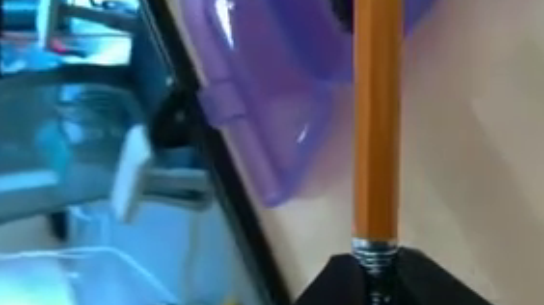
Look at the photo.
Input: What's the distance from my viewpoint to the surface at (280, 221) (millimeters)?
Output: 487 millimeters.
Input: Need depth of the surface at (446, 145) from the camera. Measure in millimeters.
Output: 322 millimeters.
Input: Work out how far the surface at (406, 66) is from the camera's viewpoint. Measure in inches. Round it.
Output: 13 inches.
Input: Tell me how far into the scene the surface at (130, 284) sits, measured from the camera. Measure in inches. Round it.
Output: 145 inches.
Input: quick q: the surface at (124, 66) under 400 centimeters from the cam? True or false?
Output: True.
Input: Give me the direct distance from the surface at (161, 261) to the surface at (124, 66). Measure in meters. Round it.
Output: 1.64 meters.
